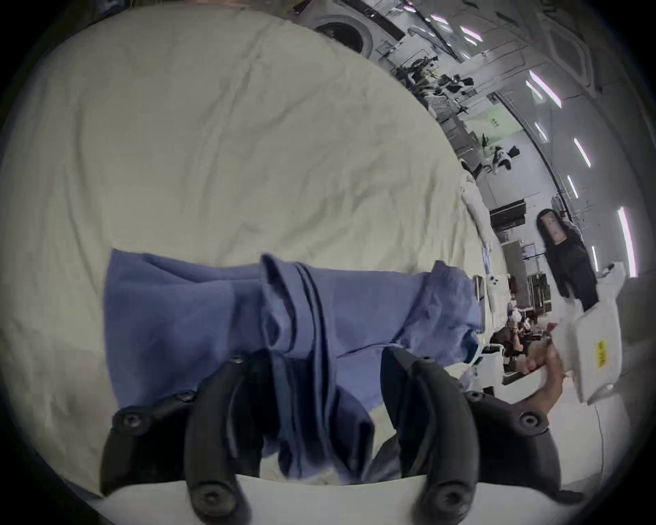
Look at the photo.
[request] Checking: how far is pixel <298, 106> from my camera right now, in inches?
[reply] Its depth is about 7.4 in.
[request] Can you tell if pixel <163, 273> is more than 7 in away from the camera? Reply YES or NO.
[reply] NO
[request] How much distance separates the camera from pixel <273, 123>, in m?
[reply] Depth: 0.162 m.
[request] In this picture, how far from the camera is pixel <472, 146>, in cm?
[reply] It's roughly 310.8 cm from the lens.
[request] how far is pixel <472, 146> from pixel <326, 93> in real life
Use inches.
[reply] About 196.9 in, straight-line.
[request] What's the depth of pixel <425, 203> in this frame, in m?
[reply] About 0.320 m from the camera.
